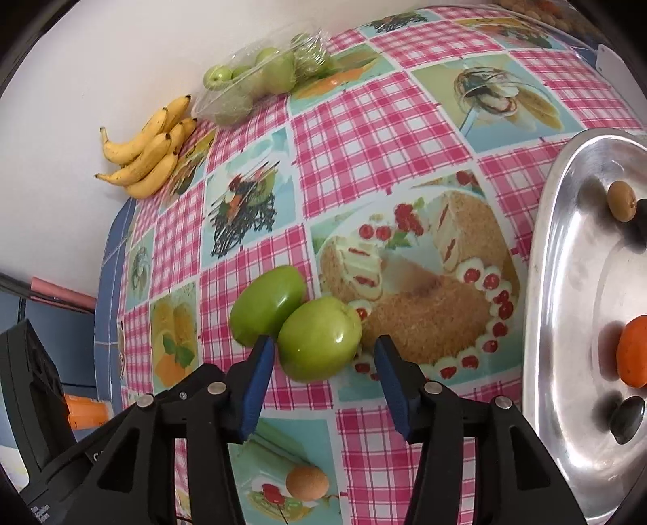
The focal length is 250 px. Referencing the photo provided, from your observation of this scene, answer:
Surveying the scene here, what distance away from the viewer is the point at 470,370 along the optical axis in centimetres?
10.3

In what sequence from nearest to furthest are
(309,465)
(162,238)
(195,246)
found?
(309,465) → (195,246) → (162,238)

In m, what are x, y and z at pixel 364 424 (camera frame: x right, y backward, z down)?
(0.024, -0.121, 0.083)

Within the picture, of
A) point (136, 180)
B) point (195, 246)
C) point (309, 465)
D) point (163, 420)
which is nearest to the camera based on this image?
point (163, 420)

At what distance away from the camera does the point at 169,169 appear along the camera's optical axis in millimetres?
325

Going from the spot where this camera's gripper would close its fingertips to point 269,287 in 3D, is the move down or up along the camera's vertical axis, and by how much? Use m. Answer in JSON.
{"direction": "up", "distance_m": 0.031}

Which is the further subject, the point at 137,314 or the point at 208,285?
the point at 137,314

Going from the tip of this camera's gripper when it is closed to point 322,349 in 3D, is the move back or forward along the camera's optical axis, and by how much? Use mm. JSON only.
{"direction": "back", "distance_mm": 24}

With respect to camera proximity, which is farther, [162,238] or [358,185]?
[162,238]

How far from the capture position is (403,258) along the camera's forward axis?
0.13 metres

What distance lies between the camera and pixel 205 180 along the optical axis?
0.26 meters

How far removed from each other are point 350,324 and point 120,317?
1.419 ft

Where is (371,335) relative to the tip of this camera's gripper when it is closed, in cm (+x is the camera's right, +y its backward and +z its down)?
(2.6, -0.3, -0.5)

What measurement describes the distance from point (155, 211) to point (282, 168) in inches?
10.42

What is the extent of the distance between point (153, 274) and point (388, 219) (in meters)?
0.30

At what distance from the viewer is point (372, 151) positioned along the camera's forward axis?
15.8 centimetres

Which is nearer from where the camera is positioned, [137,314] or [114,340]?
[137,314]

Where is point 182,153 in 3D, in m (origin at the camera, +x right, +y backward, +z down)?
(-0.245, -0.345, -0.219)

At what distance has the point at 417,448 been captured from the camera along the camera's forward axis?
0.10 meters

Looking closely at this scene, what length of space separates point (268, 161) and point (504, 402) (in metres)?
0.24

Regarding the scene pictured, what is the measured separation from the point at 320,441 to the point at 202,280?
0.17m

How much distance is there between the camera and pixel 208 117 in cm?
23.4

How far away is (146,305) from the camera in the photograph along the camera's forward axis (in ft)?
0.89

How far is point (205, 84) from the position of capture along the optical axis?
239mm

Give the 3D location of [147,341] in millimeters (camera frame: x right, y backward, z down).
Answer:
(-229, -259, 84)

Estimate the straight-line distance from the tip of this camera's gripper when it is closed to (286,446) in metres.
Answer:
0.08

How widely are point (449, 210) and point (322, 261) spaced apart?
0.09 metres
